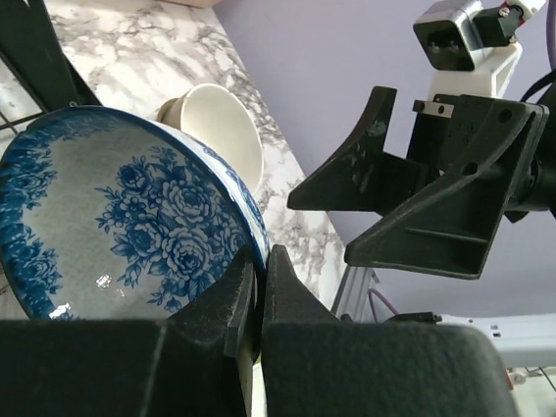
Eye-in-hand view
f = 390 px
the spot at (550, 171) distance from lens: 26.9 cm
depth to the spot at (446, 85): 27.1 cm
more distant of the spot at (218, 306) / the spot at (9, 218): the spot at (9, 218)
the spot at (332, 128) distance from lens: 73.9 cm
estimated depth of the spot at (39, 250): 17.4 cm
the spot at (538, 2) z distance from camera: 22.6 cm
